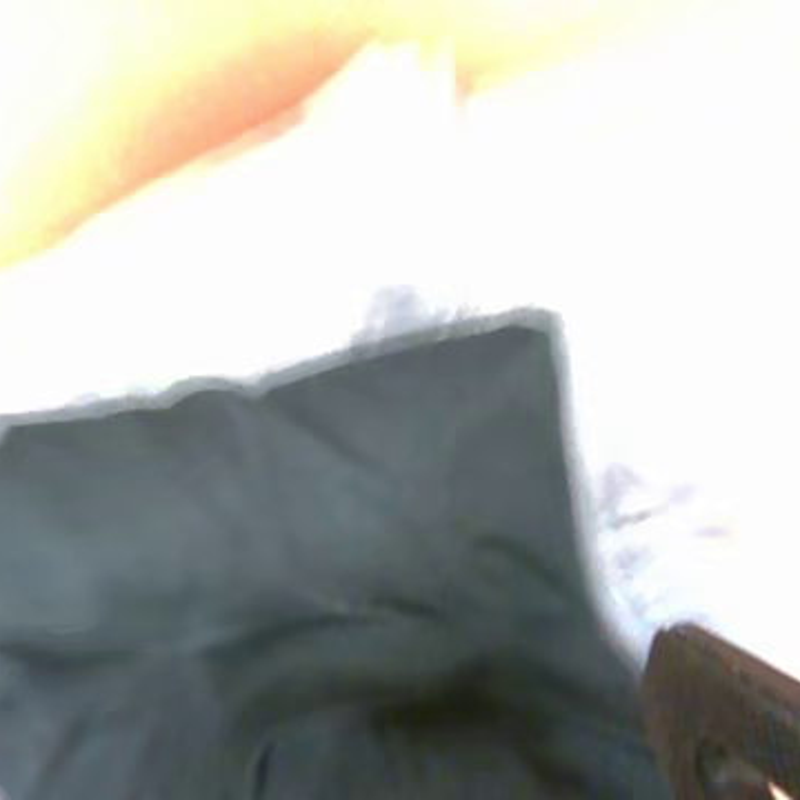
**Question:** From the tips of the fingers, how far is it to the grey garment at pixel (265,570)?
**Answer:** 4.2 in

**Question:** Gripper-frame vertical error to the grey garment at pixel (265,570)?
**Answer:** down: 2.2 in

